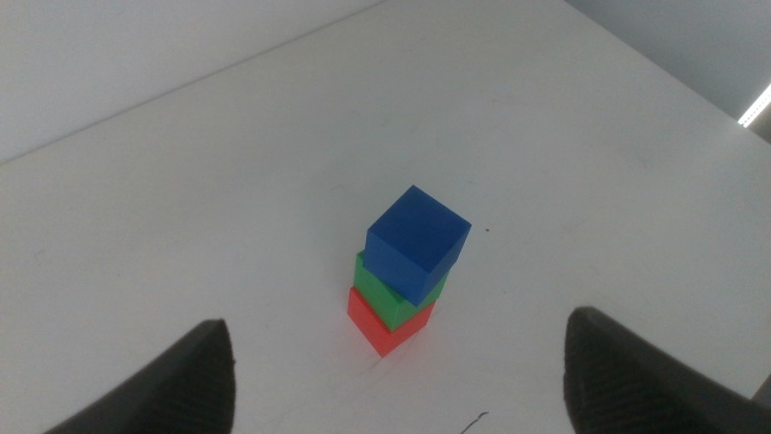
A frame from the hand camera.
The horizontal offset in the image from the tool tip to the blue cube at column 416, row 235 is 1.6 centimeters right.
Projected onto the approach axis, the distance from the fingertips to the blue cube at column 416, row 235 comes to 22.7 centimeters.
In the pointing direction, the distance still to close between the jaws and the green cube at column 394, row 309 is 24.1 centimeters.
